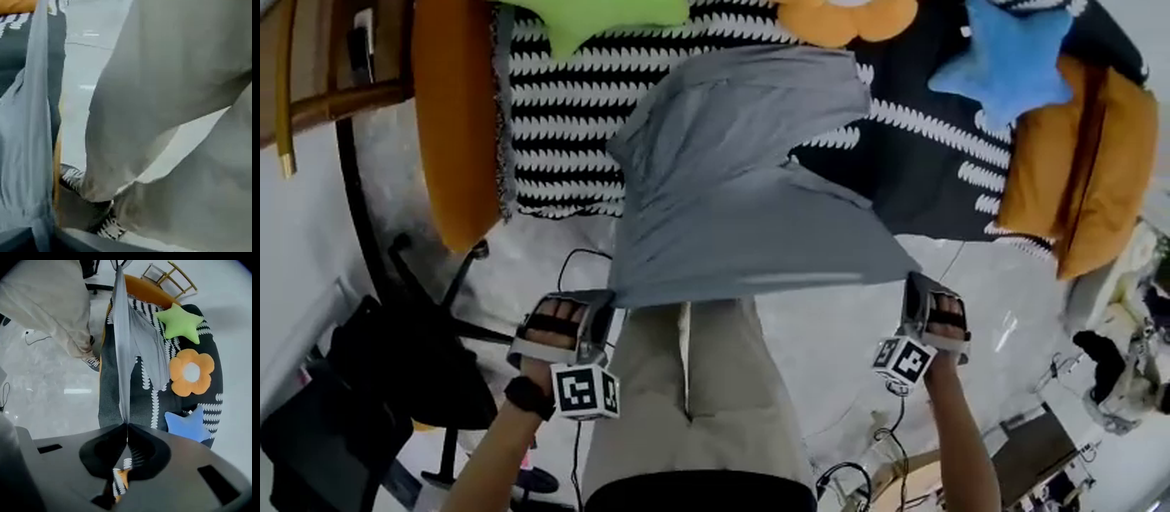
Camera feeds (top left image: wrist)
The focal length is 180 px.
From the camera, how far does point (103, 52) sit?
4.506ft

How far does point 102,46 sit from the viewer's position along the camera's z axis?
57.01 inches

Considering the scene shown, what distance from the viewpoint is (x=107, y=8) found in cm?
200.5

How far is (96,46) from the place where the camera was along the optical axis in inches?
55.61

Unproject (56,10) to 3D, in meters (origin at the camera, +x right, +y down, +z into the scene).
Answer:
(-0.311, -0.630, 0.830)

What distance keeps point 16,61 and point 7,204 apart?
46.6 centimetres

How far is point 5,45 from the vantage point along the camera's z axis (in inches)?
21.09

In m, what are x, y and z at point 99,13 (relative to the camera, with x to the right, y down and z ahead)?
(-0.193, -1.241, 1.874)

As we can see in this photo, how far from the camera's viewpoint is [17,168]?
308 millimetres

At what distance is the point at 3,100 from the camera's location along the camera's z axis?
0.39m

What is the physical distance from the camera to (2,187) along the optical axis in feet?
0.91

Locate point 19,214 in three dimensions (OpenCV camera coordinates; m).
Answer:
(-0.179, 0.166, 0.261)

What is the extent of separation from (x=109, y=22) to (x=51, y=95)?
1612 mm

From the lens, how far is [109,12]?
76.68 inches
